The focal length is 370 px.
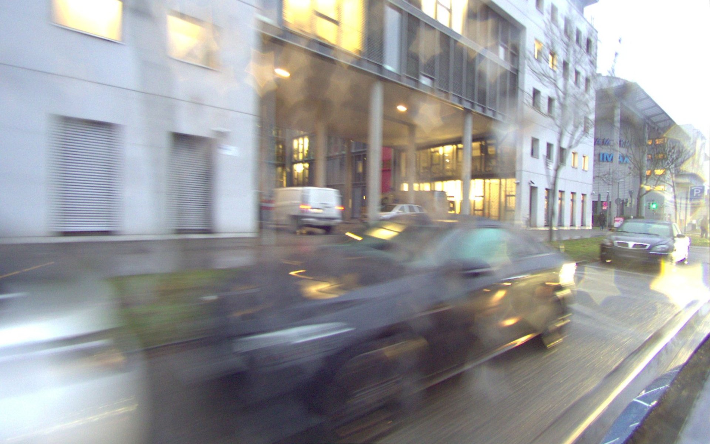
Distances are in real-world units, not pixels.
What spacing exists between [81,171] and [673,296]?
45.5 ft

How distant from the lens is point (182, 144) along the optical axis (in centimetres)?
1166

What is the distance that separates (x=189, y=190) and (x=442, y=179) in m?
24.9

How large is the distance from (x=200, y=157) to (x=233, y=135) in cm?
128

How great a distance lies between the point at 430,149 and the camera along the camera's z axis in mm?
33925

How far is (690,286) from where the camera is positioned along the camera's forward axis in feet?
27.4

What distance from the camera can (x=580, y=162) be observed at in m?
32.7

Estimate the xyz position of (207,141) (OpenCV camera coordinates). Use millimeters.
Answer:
(-4741, -2434, 12204)

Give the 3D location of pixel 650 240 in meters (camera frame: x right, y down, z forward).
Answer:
(8.47, 0.61, 10.36)

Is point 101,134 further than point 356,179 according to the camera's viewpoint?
No

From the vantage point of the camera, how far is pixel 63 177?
9455 mm

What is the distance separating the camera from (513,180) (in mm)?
28150

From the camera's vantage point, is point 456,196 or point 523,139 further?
point 456,196

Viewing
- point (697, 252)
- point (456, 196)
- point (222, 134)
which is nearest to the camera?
point (222, 134)

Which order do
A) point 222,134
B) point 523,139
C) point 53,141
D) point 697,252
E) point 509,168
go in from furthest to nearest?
1. point 509,168
2. point 523,139
3. point 697,252
4. point 222,134
5. point 53,141

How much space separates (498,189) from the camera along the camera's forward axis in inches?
1144

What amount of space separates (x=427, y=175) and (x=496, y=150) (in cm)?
681

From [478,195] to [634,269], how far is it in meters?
20.1

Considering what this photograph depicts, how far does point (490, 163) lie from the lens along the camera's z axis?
30.6 metres

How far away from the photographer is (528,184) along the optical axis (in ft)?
85.7

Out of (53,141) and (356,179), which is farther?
(356,179)

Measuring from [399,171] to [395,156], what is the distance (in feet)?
5.35

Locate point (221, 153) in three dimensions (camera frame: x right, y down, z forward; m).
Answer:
(-4.16, -2.00, 11.86)
